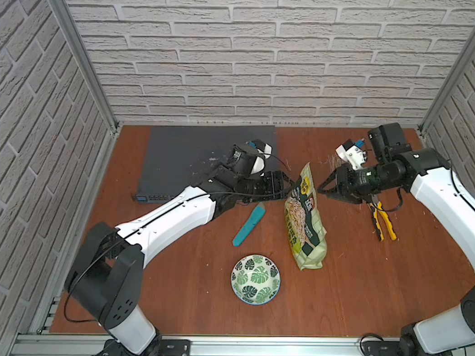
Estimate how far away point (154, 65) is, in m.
1.070
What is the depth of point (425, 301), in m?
0.845
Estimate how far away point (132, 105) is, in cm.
121.0
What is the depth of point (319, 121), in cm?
126.8
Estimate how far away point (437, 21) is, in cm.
95.4
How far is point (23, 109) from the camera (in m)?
0.780
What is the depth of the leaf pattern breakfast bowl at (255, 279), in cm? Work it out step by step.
Edge pixels: (230, 279), (280, 279)
True span: about 12.8 cm
Span in pixels = 280 - 230 = 50 px
Focal length: about 330 px
Depth = focal length * true span / span in pixels = 330 * 12.8 / 50 = 84.5 cm
